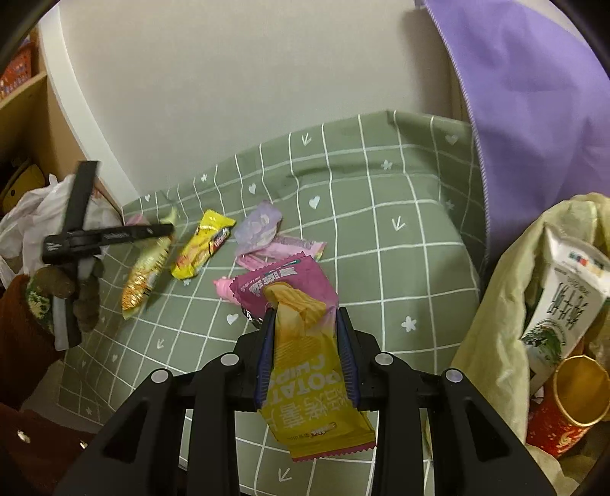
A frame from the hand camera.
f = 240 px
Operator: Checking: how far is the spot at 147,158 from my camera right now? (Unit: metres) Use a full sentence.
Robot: The spot at 147,158 lies at roughly 0.36 metres from the camera.
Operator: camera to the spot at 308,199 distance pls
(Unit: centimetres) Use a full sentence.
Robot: The spot at 308,199 is at a depth of 28 centimetres.
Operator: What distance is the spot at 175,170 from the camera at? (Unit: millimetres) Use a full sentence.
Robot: From where the picture was taken, the spot at 175,170 is about 373 millimetres away.
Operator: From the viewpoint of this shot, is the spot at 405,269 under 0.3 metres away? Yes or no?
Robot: yes
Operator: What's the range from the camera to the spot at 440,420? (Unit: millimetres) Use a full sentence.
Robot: Looking through the camera, the spot at 440,420 is about 54 millimetres away.
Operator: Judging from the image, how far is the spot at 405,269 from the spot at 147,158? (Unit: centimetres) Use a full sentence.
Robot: distance from the spot at 405,269 to the spot at 147,158 is roughly 48 centimetres
